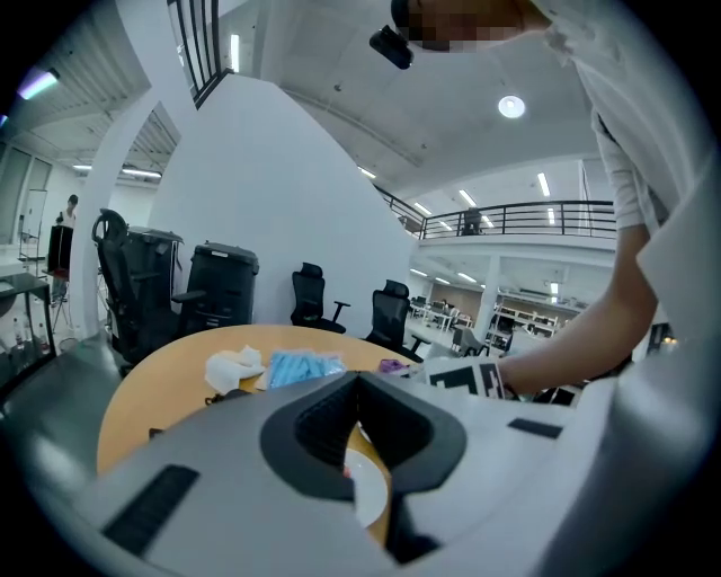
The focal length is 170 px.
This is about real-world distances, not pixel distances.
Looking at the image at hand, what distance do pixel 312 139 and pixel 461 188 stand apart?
436.2cm

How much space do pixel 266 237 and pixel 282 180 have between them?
71.6cm

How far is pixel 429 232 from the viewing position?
4.59m

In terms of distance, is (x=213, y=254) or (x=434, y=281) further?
(x=434, y=281)

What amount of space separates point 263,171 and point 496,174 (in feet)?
16.97

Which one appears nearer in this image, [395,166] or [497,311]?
[497,311]

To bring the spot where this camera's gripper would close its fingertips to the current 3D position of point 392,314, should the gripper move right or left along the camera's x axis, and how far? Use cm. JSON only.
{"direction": "right", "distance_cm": 35.4}

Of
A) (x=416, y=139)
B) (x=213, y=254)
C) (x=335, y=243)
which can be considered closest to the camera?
(x=213, y=254)

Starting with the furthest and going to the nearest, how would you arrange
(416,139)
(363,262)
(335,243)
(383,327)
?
(416,139) → (363,262) → (335,243) → (383,327)

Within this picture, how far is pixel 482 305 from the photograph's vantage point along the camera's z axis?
9.775ft

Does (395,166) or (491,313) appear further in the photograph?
(395,166)

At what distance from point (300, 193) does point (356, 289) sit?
1581mm

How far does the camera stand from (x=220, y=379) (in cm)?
27.6

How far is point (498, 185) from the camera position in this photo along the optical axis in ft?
11.16

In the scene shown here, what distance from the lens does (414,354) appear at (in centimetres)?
162.3

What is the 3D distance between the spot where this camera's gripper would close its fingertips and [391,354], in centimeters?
74.6

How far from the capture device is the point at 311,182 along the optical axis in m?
1.94

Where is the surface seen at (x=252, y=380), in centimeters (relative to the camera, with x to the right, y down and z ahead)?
(-26.0, 22.6, 34.7)

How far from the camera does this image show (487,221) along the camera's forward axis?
3.30 m

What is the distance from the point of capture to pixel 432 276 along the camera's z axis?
560.6cm

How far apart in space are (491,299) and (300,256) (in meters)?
3.51

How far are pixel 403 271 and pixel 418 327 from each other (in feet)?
8.67

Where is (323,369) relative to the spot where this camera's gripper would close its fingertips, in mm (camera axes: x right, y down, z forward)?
(-107, 174, 336)

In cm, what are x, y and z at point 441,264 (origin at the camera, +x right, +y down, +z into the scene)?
(246.8, -72.6, 480.3)

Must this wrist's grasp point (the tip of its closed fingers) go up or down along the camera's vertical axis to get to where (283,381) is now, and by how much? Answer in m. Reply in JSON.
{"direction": "down", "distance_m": 0.162}

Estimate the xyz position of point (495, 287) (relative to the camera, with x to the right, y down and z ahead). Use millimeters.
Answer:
(2686, -7, 2836)

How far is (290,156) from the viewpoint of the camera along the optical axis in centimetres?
170.9
